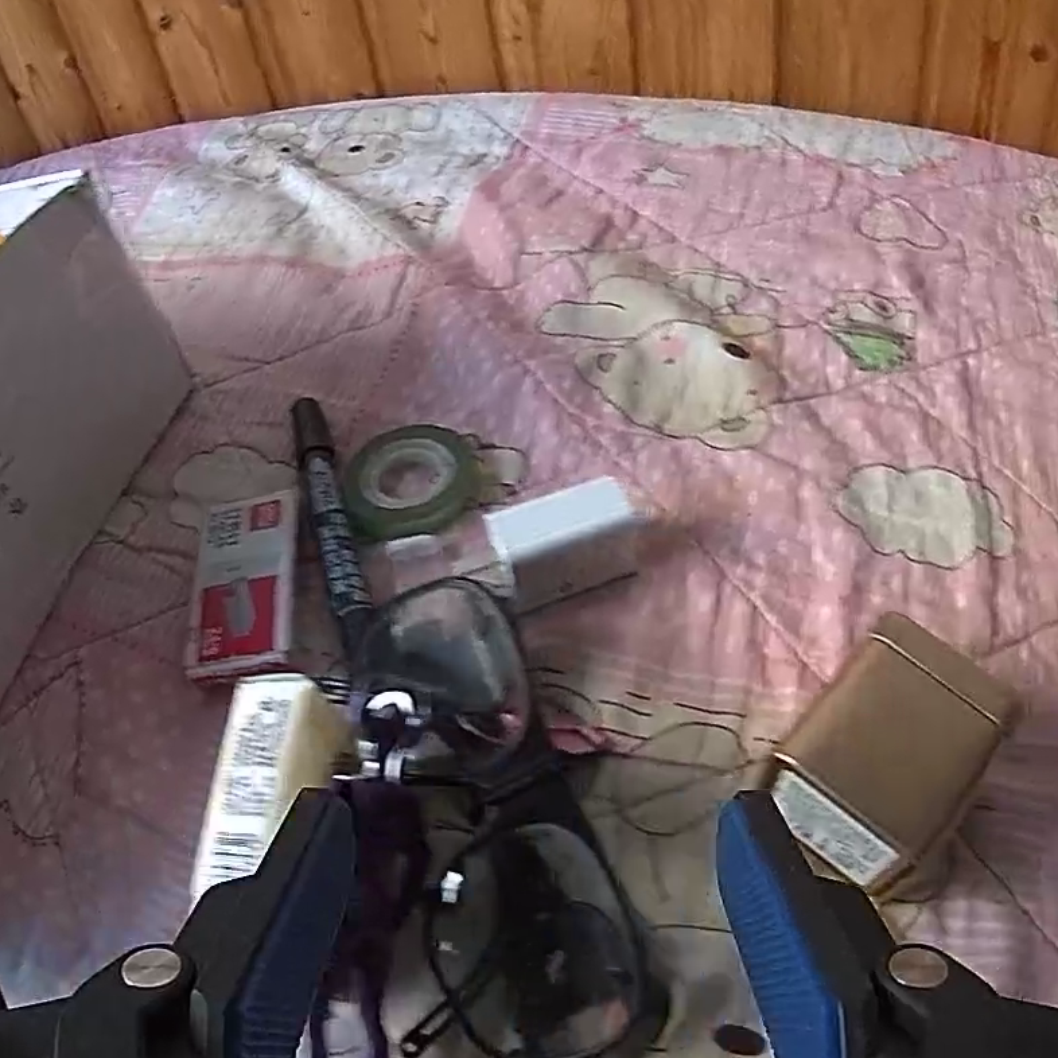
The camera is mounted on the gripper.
Q1. For a 10 cm opening, is the tape roll narrow enough?
A1. yes

Q2. Which lies at the greater depth: the marker or the pink quilted bedspread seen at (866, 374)?
A2. The farther one is the pink quilted bedspread.

Q3. If I'm looking through this camera, how far away is the tape roll? Use cm.
A3. 29.4 cm, roughly.

